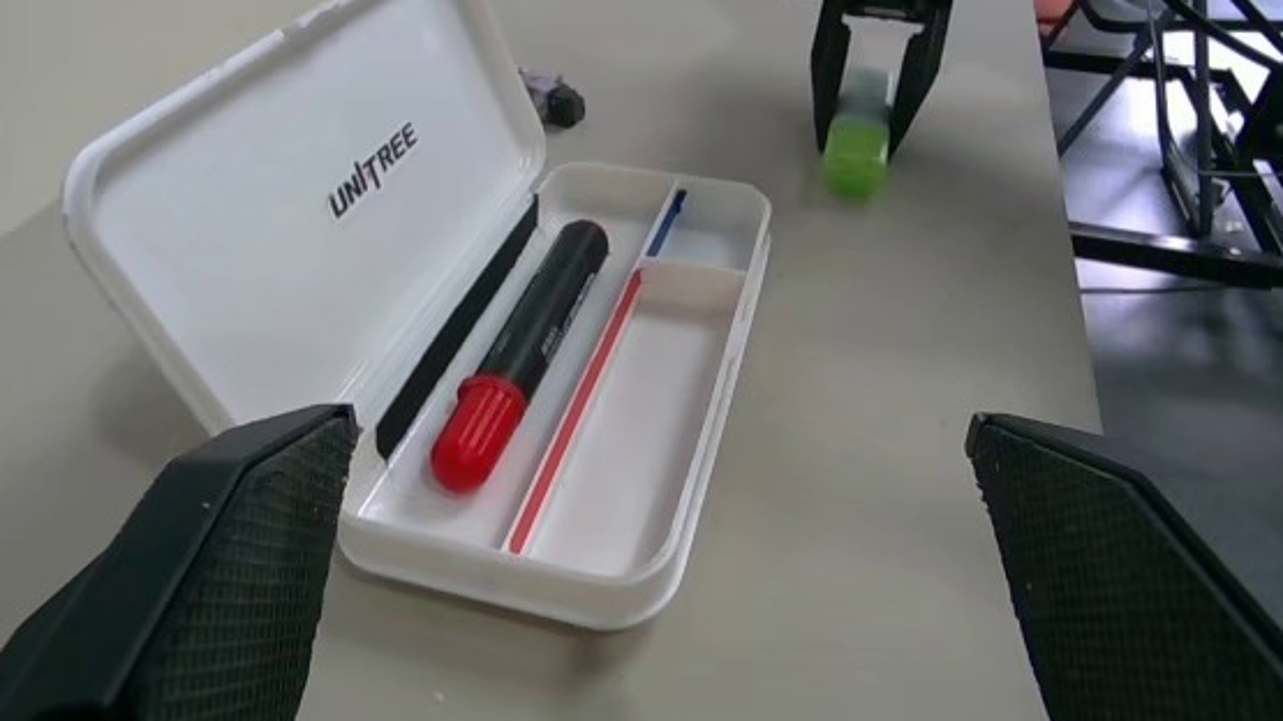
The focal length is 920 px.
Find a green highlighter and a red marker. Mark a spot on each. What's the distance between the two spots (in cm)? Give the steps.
Green highlighter: pixel (854, 158), depth ~ 34.3 cm
Red marker: pixel (495, 396), depth ~ 23.9 cm
Gap across the image ~ 15.1 cm
Depth gap = 34.3 - 23.9 = 10.4 cm
Straight-line distance = sqrt(gap across the image**2 + depth gap**2) = sqrt(15.1**2 + 10.4**2) = 18.3 cm
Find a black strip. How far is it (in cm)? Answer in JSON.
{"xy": [470, 310], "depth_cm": 26.8}
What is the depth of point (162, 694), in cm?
6.0
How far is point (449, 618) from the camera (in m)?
0.20
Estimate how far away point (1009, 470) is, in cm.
9.7
